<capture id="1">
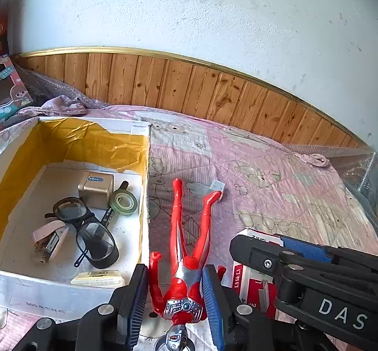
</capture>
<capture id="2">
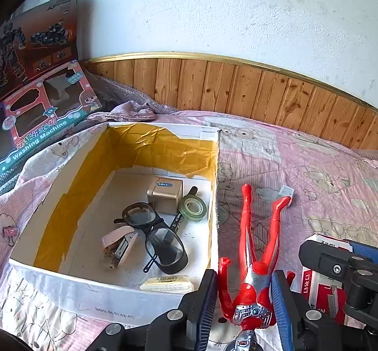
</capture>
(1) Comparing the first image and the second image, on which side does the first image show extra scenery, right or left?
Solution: Right.
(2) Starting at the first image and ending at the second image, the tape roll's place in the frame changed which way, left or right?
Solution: Right.
